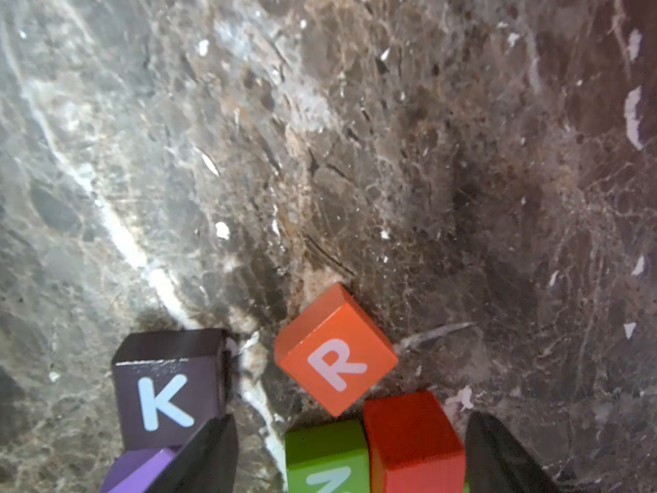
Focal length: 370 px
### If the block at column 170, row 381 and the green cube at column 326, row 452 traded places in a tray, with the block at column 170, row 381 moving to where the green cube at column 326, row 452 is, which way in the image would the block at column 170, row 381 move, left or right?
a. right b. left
a.

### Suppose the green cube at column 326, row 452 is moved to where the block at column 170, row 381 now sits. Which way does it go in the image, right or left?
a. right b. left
b.

